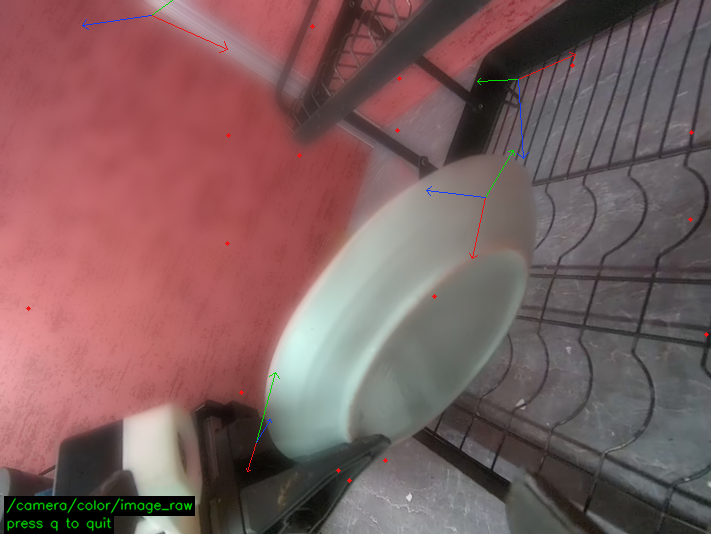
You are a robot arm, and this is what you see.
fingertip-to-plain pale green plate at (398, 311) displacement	4 centimeters right, 0 centimeters up, 7 centimeters forward
